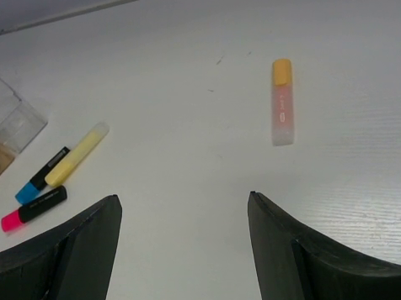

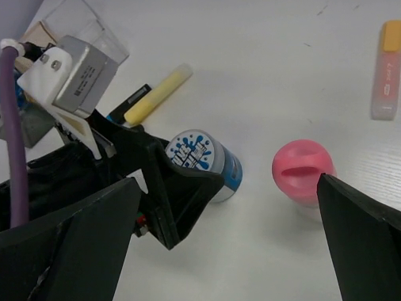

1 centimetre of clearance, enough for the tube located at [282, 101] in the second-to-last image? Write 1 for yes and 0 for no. 0
